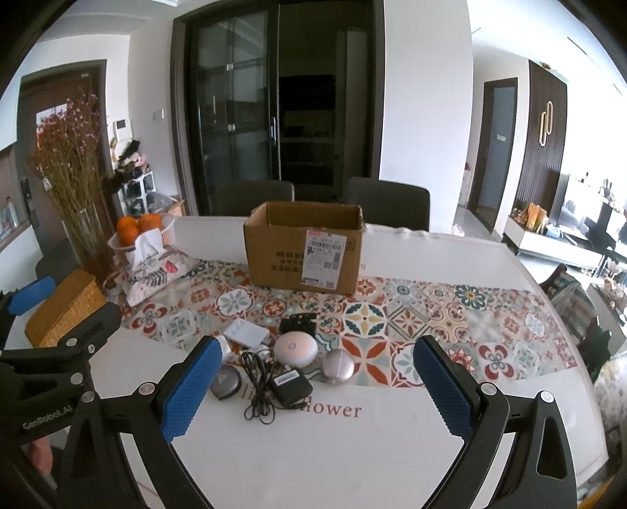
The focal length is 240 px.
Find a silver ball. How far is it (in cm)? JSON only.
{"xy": [339, 366], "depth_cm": 34.6}
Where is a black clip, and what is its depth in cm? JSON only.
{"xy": [299, 323], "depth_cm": 41.9}
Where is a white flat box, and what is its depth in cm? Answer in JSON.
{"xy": [247, 333], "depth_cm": 41.0}
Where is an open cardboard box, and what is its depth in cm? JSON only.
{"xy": [304, 247], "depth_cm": 46.2}
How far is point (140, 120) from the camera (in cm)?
137.1
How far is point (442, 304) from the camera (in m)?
0.494
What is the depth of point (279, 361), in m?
0.367
